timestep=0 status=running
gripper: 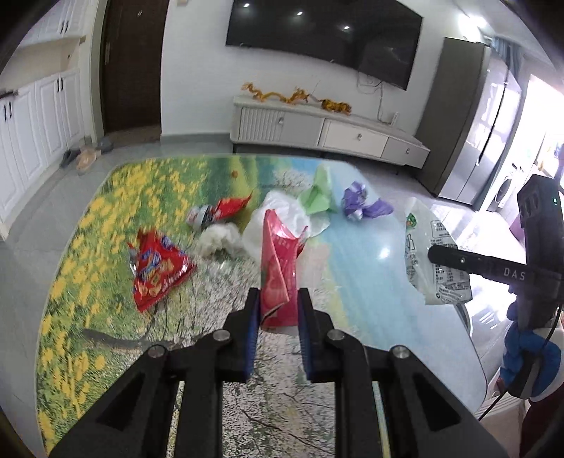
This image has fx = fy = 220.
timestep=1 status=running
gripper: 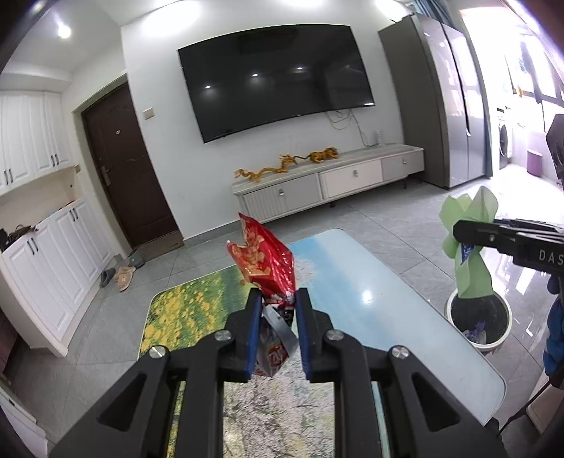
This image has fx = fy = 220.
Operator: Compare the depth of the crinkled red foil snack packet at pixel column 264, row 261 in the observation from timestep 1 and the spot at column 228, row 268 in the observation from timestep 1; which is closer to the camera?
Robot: crinkled red foil snack packet at pixel column 264, row 261 in the observation from timestep 1
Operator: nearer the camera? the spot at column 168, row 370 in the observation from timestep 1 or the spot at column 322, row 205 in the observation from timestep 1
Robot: spot at column 168, row 370 in the observation from timestep 1
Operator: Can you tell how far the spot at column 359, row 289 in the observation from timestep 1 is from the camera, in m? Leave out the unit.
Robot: 0.394
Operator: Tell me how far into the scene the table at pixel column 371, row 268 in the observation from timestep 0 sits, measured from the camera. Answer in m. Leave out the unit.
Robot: 0.281
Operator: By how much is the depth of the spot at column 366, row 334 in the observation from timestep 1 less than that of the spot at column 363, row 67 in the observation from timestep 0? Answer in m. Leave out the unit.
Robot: 0.958
